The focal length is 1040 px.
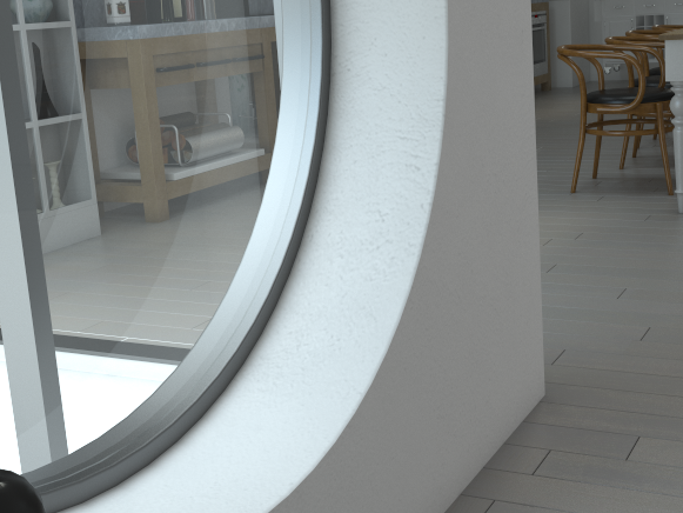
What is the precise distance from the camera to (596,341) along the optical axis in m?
3.01

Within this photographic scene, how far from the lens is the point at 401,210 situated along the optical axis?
2003 mm

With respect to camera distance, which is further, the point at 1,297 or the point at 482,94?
the point at 1,297

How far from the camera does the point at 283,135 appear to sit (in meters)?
17.7

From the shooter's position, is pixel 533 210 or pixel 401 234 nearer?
pixel 401 234

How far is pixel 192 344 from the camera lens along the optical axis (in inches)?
1360

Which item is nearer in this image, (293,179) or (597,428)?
(597,428)

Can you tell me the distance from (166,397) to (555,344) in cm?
1526

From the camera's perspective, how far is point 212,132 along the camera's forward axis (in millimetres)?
35794

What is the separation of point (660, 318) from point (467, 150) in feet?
4.41

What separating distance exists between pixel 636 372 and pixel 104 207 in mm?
34811

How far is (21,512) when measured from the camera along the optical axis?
23.5 inches

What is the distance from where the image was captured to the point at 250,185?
118ft

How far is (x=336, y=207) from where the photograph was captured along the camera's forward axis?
2.07m

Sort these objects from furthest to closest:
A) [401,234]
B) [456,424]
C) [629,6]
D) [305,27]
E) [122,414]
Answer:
[122,414] → [305,27] → [629,6] → [456,424] → [401,234]

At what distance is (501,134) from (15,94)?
16648mm

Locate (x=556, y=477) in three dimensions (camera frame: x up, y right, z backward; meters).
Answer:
(-0.47, 0.46, -2.21)

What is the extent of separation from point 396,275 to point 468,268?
27 cm

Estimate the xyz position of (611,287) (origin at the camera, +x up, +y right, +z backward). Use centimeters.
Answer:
(-11, 93, -353)

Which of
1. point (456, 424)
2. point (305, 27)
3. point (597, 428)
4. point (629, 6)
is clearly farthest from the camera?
point (305, 27)

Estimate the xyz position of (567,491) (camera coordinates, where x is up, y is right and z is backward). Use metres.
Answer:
(-0.48, 0.47, -2.15)

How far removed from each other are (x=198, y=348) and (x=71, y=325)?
18365 millimetres

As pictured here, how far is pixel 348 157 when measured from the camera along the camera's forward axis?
82.4 inches
